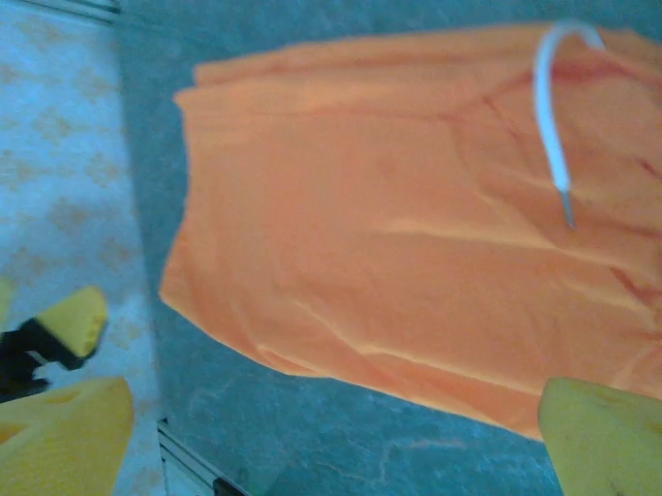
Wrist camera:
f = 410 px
Tell me the distance from the viewpoint to the spot at [231, 145].
1: 88 mm 2: 422 mm 3: 193 mm 4: 40 mm
2
The spot at [438, 47] is it farther from camera than the spot at [92, 216]?
1: No 2: Yes
1
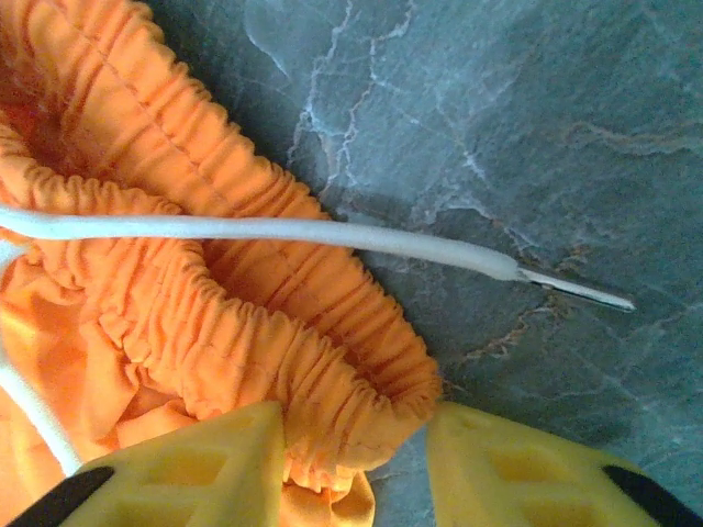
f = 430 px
Tell me the distance from the viewpoint to the spot at [567, 31].
1: 90 mm 2: 41 mm 3: 61 mm 4: 134 mm
3
The spot at [344, 496] is it farther from camera than the spot at [476, 53]?
1: No 2: Yes
2
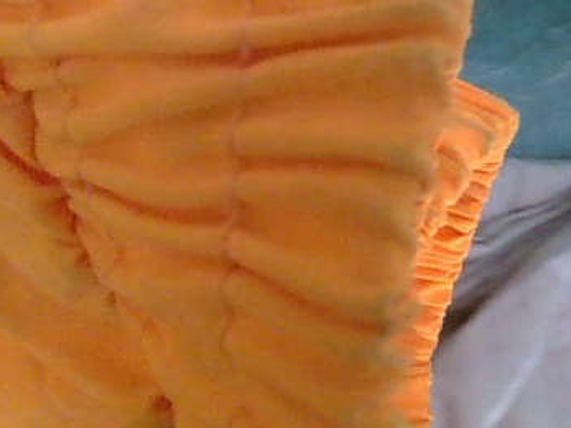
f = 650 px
Tell me the distance from the viewpoint to the spot at [101, 195].
1: 132 mm 2: 70 mm
2
The spot at [542, 18] is it farther from camera than the spot at [277, 203]?
1: No 2: Yes
2
